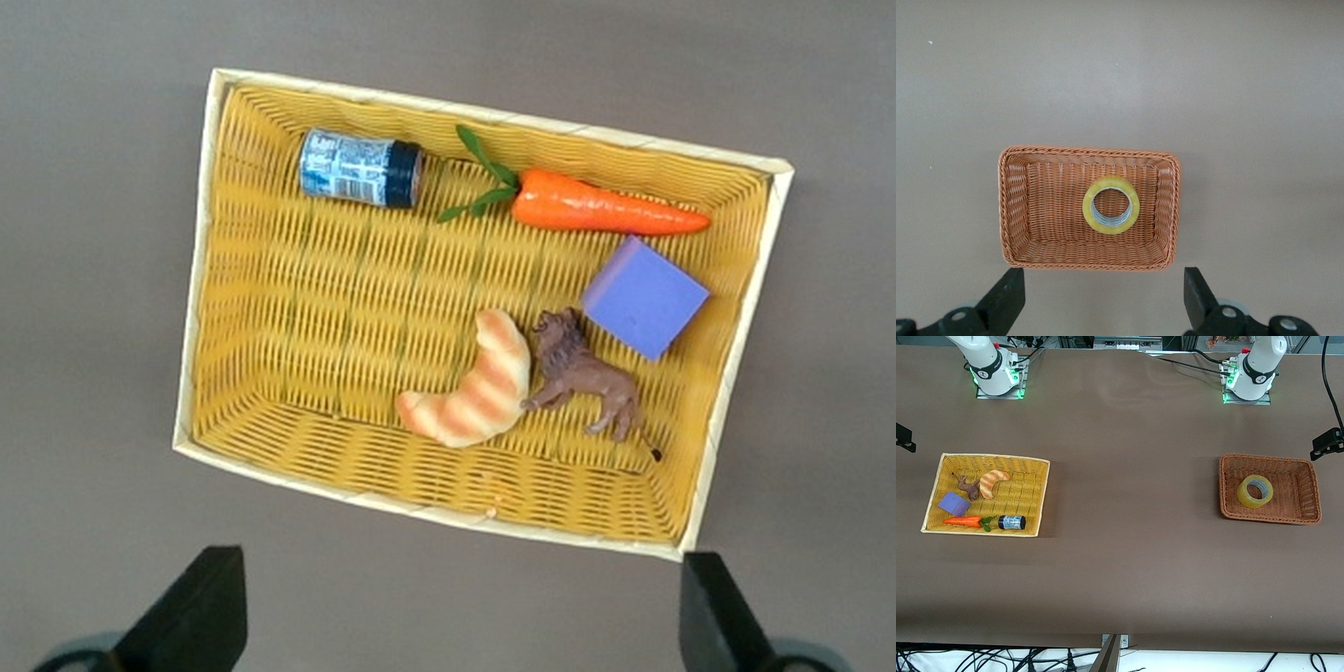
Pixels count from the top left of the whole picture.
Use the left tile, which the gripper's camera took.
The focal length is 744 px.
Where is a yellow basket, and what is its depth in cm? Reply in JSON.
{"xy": [211, 316], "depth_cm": 53.8}
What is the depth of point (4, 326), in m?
0.605
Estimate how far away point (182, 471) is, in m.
0.618
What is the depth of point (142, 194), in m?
0.580
